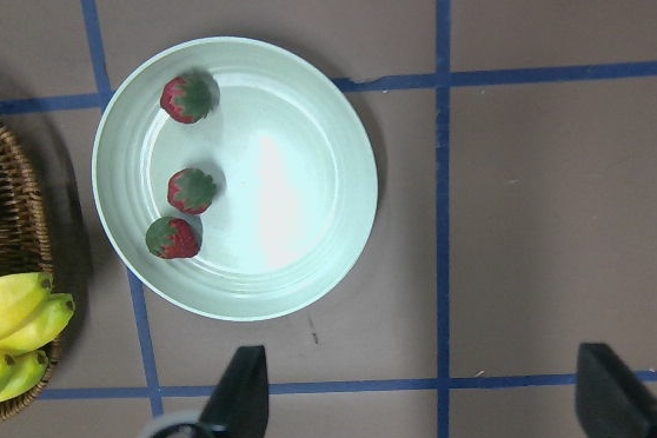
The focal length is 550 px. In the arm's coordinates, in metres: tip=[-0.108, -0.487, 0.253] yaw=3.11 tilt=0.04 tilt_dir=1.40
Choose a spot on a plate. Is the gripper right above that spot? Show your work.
Plate: at (281, 144)
Spot straight below the gripper: (406, 192)
Error right in the image ≈ -0.088 m
Error up in the image ≈ 0.037 m
Image right, in the arm's axes = (cos(yaw), sin(yaw)) = (cos(3.11), sin(3.11)) = (-1.000, 0.032)
Image up, in the arm's axes = (-sin(yaw), cos(yaw)) = (-0.032, -1.000)
Move = error right × image right + error up × image up = -0.088 × (-1.000, 0.032) + 0.037 × (-0.032, -1.000) = (0.087, -0.040) m
Goal = tip + move = (-0.108, -0.487) + (0.087, -0.040) = (-0.021, -0.527) m
Distance to move = √(0.087² + (-0.040)²) = 0.096 m
Lined up (within 0.02 m)? 0.096 ≥ 0.02, so no
